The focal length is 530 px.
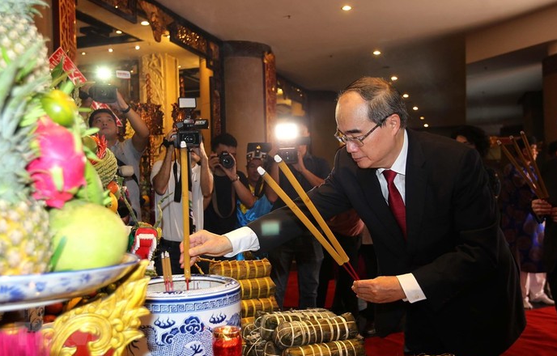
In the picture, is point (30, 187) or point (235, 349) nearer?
point (30, 187)

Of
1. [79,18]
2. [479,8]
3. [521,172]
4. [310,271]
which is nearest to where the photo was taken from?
[521,172]

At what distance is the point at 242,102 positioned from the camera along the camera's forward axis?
720 cm

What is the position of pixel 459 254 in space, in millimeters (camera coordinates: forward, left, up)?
(1507, -517, -219)

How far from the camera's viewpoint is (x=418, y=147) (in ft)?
5.41

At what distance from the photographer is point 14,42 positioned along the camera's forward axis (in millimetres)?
545

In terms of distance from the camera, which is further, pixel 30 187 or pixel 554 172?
pixel 554 172

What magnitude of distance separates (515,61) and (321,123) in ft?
14.6

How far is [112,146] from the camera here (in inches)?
121

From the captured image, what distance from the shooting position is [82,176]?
0.53m

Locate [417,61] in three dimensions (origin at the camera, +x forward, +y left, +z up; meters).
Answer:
(8.77, -2.31, 1.94)

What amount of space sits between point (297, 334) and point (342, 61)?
316 inches

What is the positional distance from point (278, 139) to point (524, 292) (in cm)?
267

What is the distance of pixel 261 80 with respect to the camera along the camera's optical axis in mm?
7421

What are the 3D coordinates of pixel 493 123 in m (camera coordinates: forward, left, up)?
(14.32, -5.84, 1.49)

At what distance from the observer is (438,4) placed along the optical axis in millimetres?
6053

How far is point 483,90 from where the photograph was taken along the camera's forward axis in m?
9.59

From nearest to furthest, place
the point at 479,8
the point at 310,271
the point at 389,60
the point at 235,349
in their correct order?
the point at 235,349
the point at 310,271
the point at 479,8
the point at 389,60

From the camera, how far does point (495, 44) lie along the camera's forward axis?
7253 millimetres

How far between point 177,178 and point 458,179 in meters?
1.97

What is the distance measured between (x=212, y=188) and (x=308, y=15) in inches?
143

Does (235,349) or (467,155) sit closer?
(235,349)

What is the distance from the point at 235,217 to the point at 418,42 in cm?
513
